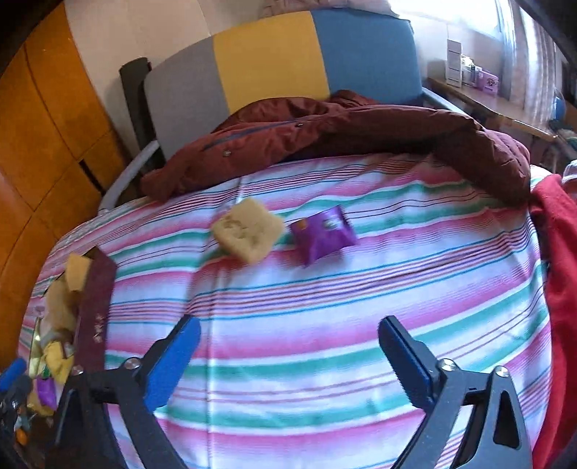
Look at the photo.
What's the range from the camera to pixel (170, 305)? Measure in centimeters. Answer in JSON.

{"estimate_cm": 22.4}

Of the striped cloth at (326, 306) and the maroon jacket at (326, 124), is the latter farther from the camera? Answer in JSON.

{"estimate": true}

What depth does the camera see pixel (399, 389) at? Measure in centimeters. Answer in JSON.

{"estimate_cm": 12.7}

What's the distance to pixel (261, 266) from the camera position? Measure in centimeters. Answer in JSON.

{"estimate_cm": 22.8}

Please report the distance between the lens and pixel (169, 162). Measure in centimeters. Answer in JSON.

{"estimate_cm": 30.6}

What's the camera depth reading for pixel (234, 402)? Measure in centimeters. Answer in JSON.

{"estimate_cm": 14.2}

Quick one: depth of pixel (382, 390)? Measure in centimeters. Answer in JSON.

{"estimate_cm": 13.1}

